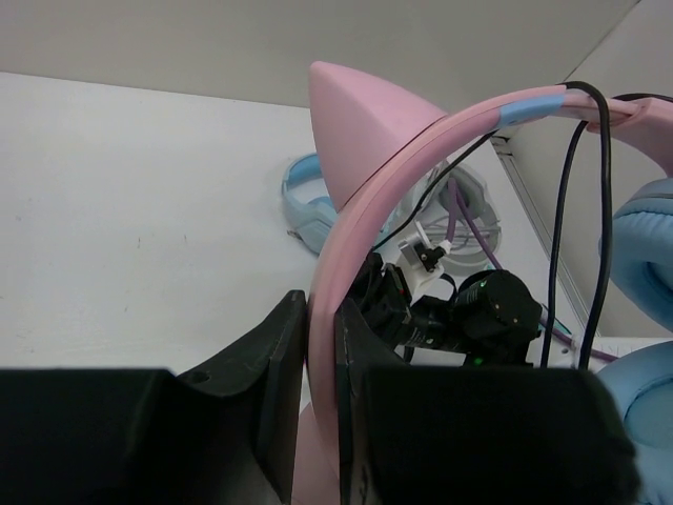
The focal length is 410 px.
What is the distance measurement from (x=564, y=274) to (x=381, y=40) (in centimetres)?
60.3

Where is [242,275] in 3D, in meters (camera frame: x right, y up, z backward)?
(-0.141, -0.028, -0.622)

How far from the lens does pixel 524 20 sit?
773 mm

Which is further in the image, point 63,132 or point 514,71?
point 514,71

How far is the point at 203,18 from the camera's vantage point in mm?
645

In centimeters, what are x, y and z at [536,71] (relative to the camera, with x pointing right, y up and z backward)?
(43.7, 40.4, -89.2)

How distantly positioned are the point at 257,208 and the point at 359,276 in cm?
30.6

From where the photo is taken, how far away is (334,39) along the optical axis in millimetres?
727

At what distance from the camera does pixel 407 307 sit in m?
0.390

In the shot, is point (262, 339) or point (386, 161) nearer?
point (262, 339)

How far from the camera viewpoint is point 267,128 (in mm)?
787

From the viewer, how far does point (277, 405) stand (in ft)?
0.277

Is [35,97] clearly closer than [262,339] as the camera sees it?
No

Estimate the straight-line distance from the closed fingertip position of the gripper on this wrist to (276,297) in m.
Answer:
0.483

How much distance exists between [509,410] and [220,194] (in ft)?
2.257

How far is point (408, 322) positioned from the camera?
397 millimetres

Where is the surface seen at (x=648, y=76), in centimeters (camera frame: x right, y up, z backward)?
(59.3, 34.2, -77.7)

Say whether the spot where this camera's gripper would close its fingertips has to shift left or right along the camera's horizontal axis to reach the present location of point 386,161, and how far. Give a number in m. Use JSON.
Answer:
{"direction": "right", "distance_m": 0.021}

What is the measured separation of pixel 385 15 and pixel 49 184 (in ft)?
1.961

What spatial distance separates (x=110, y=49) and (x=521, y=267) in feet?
2.746

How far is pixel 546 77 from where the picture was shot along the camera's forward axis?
3.000 feet

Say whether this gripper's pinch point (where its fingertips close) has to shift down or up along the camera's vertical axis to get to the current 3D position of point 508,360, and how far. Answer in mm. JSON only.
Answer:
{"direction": "down", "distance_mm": 91}

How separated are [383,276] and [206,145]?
0.452 m

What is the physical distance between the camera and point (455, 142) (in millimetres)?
123

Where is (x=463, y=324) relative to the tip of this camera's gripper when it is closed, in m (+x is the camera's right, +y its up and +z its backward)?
(0.133, -0.052, -0.265)

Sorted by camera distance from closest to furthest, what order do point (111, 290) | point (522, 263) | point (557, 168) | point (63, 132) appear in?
point (111, 290) < point (63, 132) < point (522, 263) < point (557, 168)

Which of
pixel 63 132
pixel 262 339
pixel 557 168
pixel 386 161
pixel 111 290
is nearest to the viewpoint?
pixel 262 339
